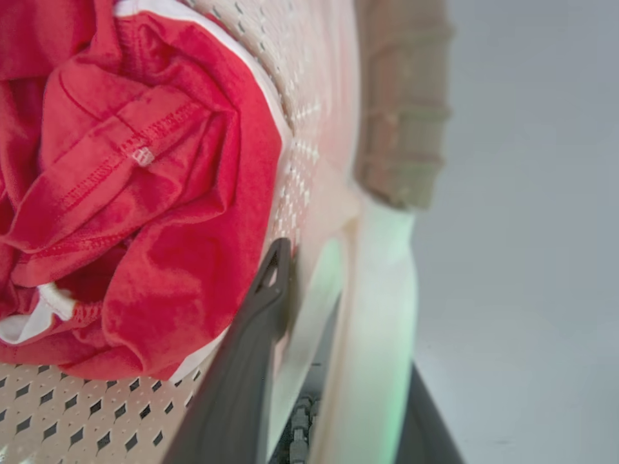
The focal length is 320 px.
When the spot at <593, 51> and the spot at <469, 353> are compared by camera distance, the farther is the spot at <469, 353>.
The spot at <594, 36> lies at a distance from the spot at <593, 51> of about 1.3 centimeters.
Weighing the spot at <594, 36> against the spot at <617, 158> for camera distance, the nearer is the spot at <594, 36>.
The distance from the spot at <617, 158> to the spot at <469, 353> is 26.6 centimeters.
